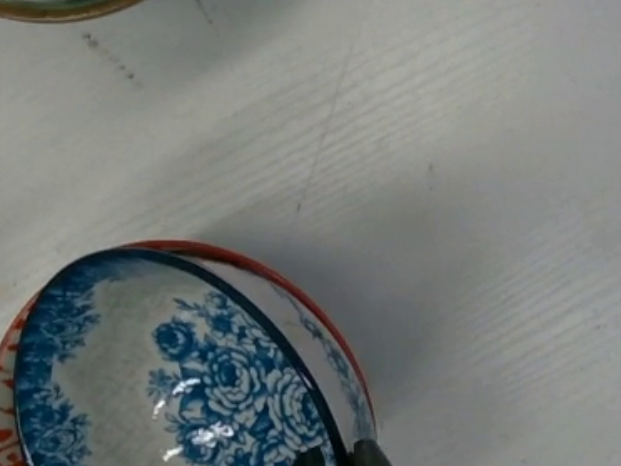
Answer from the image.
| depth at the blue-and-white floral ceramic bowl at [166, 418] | 0.165 metres. |
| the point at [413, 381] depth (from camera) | 0.215 metres. |
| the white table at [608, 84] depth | 0.198 metres. |
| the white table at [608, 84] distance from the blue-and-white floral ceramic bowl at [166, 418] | 0.161 metres. |
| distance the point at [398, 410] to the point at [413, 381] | 0.011 metres. |
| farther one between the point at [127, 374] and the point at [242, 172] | The point at [242, 172]. |
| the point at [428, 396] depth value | 0.215 metres. |
